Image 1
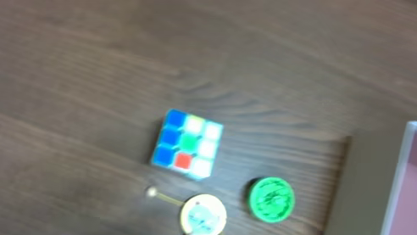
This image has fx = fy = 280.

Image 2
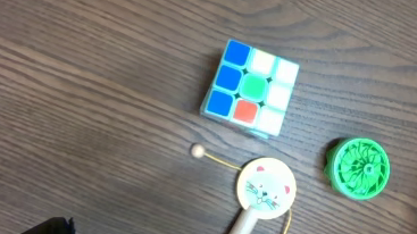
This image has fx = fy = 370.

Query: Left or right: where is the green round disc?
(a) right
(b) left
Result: (a) right
